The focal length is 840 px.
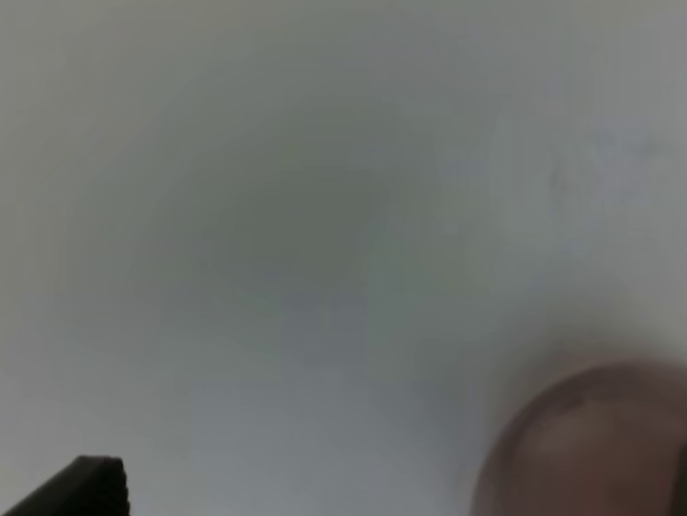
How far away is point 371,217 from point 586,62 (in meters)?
0.046

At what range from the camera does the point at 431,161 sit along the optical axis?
14.9 centimetres

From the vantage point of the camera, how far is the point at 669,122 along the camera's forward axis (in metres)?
0.148

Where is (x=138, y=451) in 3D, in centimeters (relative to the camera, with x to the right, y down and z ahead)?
(-3.8, 3.6, 15.7)

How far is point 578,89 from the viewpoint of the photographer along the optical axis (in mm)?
147

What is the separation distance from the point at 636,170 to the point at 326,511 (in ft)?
0.278

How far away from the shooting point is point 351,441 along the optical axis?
0.512ft

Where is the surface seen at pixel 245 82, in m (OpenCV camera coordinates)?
(-0.017, -0.031, 0.149)

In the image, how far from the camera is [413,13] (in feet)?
0.481

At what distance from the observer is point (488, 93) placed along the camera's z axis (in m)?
0.148

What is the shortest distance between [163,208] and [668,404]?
0.327 ft

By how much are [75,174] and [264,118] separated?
0.035 metres

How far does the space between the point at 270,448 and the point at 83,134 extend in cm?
6.6

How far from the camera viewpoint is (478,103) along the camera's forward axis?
0.148 metres

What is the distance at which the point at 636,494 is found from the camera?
0.517 feet

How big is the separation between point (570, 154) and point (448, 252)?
28mm

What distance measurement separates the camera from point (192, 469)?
15.7 cm

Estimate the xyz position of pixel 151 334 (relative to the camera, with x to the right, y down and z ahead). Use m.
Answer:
(-0.035, 0.014, 0.154)
